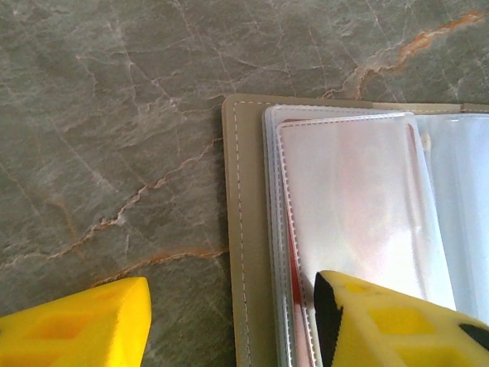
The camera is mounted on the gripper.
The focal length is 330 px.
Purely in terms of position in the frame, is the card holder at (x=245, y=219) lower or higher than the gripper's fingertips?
higher
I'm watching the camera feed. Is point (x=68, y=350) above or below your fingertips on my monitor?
below
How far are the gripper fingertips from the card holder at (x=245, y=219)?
approx 0.9in
